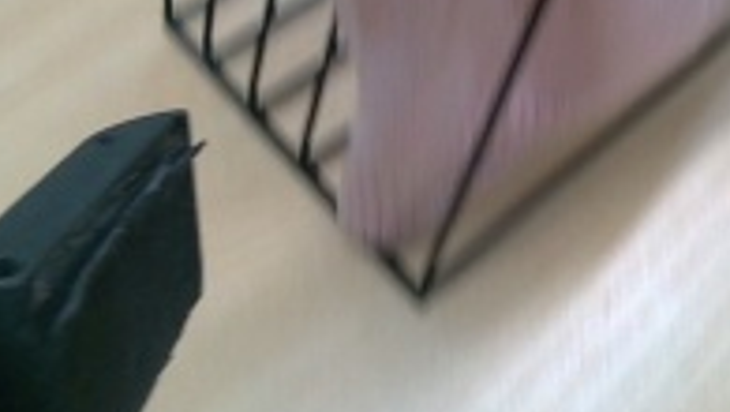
Give the depth of point column 155, row 402 relative to the camera.
Answer: 25.0 centimeters
Which one is farther, camera-wise: point column 694, row 271 or point column 58, row 76?
Answer: point column 58, row 76
Let me know the depth of point column 106, row 166.
Answer: 8.4 centimeters
In this picture, how far from the camera is point column 110, row 84?
Answer: 31.3 centimeters
50 centimeters — is point column 668, row 320 closer than that to the camera? Return a boolean.
Answer: true
Let me check the distance from point column 694, row 271 to point column 106, row 166.
Answer: 20.6 centimeters
